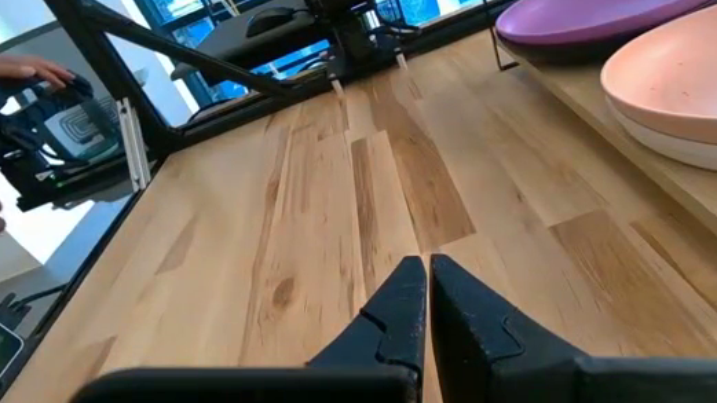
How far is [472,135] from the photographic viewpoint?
43.1 cm

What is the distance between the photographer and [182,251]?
46.4 centimetres

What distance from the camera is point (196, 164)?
0.67 meters

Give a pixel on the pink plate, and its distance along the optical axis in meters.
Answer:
(705, 73), 0.281 meters

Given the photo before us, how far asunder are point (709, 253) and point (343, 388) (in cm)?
27.7

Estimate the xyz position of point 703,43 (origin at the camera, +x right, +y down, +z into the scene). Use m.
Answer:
(0.235, -0.108, 0.287)

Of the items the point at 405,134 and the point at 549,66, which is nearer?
the point at 549,66

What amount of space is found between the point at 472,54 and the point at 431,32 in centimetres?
11.5

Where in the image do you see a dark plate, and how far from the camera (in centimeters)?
(560, 50), 34.7 centimeters

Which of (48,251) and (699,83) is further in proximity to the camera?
(48,251)

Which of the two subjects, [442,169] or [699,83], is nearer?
[699,83]

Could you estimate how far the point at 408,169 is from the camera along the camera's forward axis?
1.392 feet

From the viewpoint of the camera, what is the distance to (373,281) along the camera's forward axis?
31.9cm

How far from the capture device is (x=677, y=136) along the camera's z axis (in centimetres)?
20.8

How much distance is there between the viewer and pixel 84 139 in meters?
0.81

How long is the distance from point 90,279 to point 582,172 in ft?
1.62

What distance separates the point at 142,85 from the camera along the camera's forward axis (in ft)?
2.37

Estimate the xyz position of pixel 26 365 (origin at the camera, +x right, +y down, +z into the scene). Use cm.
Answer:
(-28.8, 14.3, 40.2)

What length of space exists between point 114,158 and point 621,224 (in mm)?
778
